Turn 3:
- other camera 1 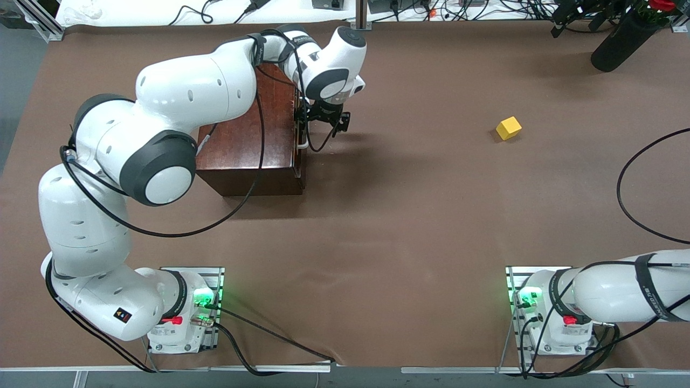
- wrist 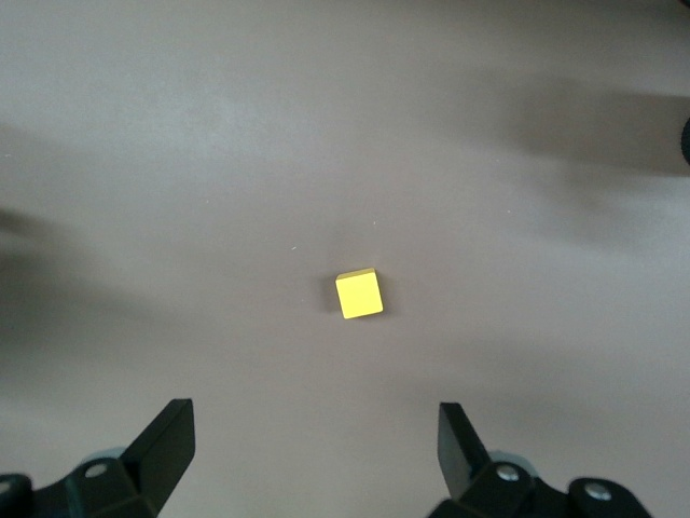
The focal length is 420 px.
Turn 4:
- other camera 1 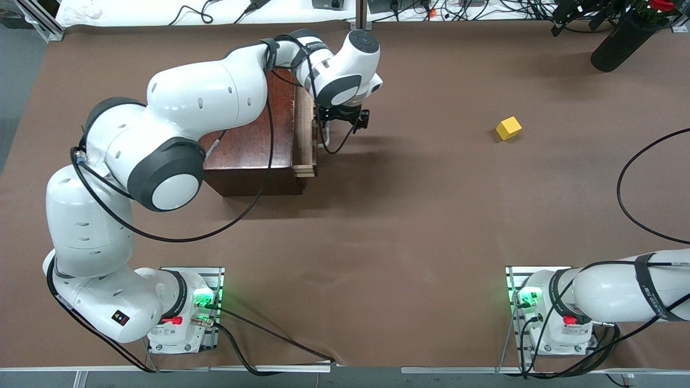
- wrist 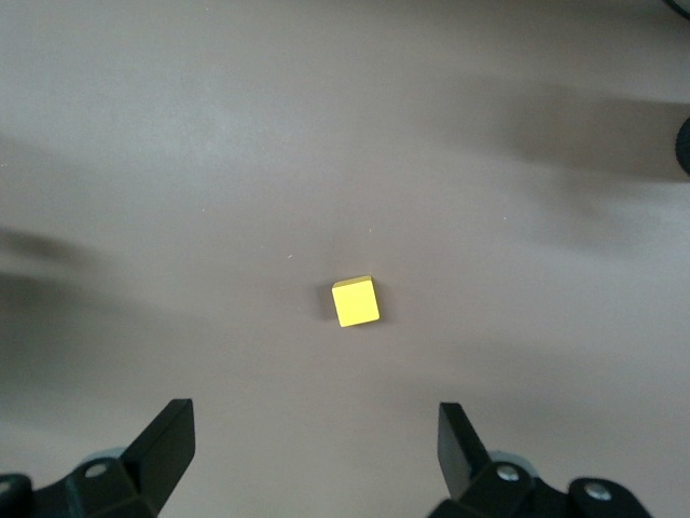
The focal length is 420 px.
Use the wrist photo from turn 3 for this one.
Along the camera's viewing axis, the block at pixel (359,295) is 20 in out.
